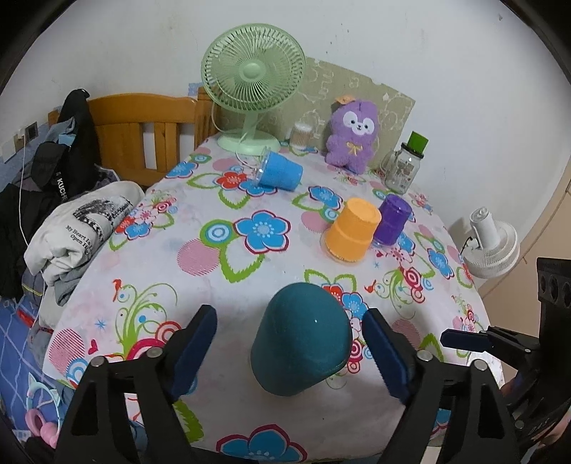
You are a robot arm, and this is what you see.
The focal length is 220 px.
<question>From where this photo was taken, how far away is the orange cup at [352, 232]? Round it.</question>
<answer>28 cm.</answer>
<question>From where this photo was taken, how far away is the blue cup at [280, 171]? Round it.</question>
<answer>38 cm.</answer>
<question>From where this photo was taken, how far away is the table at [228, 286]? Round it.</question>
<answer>25 cm.</answer>
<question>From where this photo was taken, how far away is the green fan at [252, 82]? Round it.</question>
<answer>34 cm.</answer>
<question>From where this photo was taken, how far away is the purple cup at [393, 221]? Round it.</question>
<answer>34 cm.</answer>
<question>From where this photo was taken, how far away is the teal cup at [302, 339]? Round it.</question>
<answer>11 cm.</answer>
